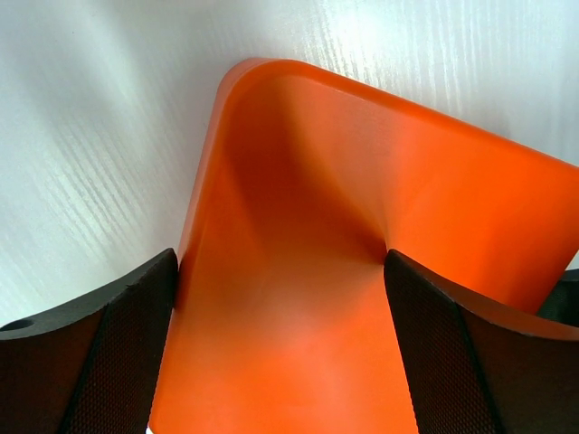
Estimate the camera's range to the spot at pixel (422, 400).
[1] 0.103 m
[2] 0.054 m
1
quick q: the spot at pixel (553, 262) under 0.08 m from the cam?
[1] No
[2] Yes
1
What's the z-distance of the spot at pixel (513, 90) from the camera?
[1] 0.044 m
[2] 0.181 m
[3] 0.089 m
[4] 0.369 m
2
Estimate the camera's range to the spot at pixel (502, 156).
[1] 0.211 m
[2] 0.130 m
2
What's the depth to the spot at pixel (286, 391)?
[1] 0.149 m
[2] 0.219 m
1
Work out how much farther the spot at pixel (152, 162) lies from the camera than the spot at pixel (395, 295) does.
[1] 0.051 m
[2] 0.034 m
2
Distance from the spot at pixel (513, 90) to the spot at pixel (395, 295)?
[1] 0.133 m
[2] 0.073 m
1
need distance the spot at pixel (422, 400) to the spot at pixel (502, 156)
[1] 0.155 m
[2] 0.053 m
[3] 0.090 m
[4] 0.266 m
3
